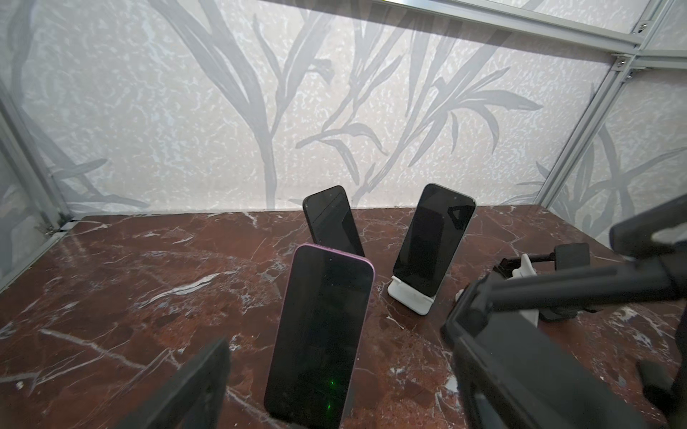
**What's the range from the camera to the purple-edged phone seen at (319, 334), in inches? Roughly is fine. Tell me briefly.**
8 in from the camera.

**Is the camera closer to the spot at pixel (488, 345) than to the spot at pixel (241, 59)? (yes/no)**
Yes

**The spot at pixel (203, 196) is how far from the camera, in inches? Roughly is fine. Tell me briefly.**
I'd estimate 20 in.

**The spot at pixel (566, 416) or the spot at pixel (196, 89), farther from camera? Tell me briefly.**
The spot at pixel (196, 89) is further away.

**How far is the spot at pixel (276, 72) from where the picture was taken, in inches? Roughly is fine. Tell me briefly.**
17 in, roughly.

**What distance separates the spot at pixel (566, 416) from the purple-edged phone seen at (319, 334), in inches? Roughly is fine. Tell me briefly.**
They're about 6 in apart.

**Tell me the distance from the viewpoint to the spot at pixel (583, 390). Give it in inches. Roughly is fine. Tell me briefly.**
Maybe 4 in.

